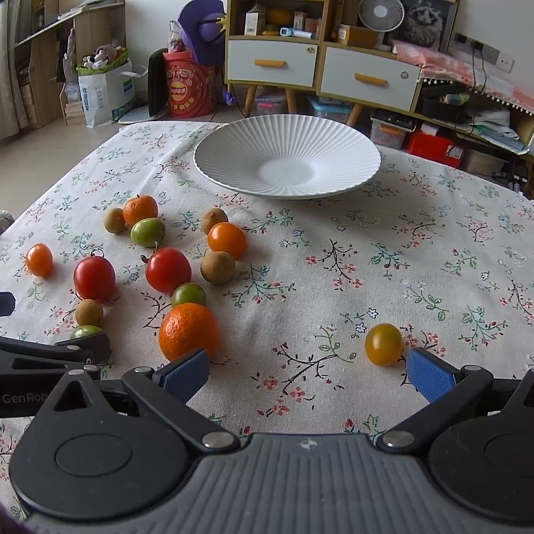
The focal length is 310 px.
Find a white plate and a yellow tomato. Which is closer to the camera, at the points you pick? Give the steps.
White plate: pixel (245, 144), depth ≈ 36.1 cm
Yellow tomato: pixel (383, 344), depth ≈ 20.6 cm
Comparison: 20.6 < 36.1
Answer: yellow tomato
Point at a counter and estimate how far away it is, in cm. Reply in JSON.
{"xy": [454, 255], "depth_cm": 29.7}
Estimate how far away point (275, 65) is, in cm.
96.8
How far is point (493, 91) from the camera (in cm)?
85.7
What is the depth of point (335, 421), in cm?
18.5
